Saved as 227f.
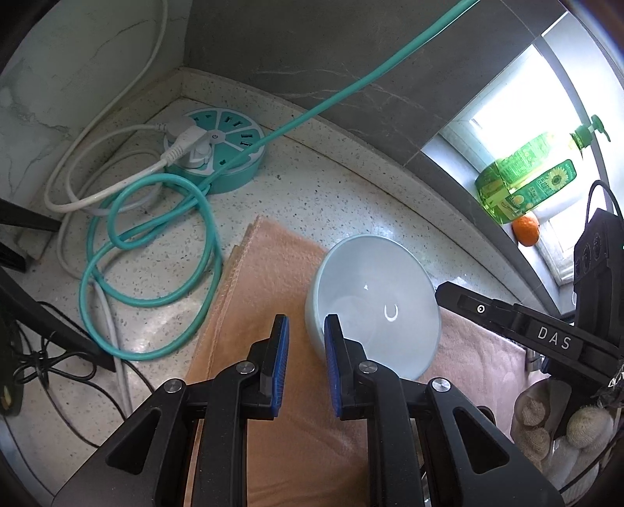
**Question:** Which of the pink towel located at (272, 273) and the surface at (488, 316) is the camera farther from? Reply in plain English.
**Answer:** Looking at the pink towel located at (272, 273) and the surface at (488, 316), the one further back is the pink towel located at (272, 273).

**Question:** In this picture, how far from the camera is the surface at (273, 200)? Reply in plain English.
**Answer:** The surface at (273, 200) appears at a camera distance of 25.5 cm.

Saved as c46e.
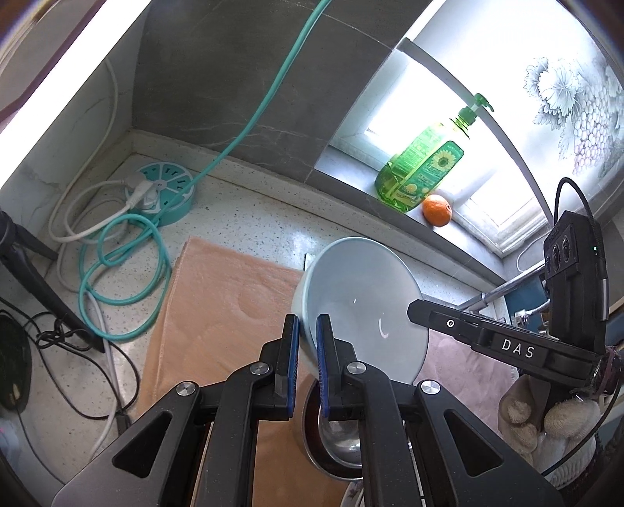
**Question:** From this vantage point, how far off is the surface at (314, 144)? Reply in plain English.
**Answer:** The surface at (314, 144) appears at a camera distance of 35.1 cm.

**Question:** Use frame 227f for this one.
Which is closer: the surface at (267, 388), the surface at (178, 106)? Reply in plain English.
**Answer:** Looking at the surface at (267, 388) and the surface at (178, 106), what sits nearer the lens is the surface at (267, 388).

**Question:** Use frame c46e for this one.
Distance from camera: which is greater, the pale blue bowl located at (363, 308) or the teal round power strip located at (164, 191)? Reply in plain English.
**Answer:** When the pale blue bowl located at (363, 308) and the teal round power strip located at (164, 191) are compared by camera distance, the farther is the teal round power strip.

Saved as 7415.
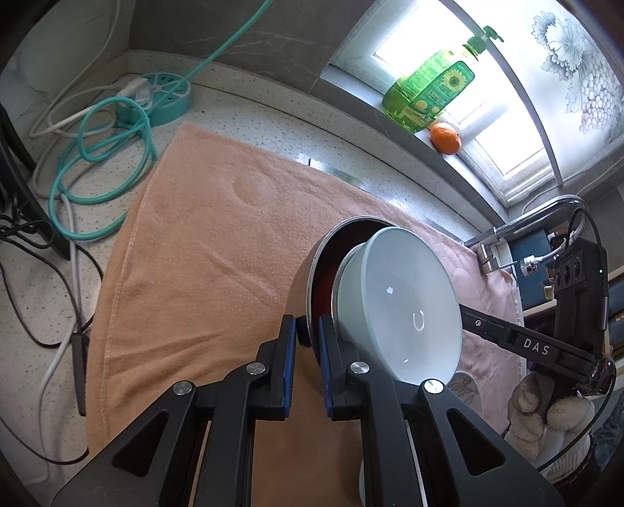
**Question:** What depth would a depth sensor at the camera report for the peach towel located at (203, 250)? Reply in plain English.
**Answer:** The depth at the peach towel located at (203, 250) is 18.1 cm.

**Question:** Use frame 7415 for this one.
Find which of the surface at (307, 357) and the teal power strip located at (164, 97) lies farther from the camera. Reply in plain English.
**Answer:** From the camera's viewpoint, the farther of the surface at (307, 357) and the teal power strip located at (164, 97) is the teal power strip located at (164, 97).

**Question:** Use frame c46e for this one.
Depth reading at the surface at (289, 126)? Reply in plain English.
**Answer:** The z-distance from the camera to the surface at (289, 126) is 32.6 cm.

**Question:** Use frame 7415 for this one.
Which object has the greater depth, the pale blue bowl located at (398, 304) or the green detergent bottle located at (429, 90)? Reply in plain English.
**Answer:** Between the pale blue bowl located at (398, 304) and the green detergent bottle located at (429, 90), the object deeper in the scene is the green detergent bottle.

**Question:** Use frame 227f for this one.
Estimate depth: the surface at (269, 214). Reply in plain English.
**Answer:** The surface at (269, 214) has a depth from the camera of 24.8 cm.

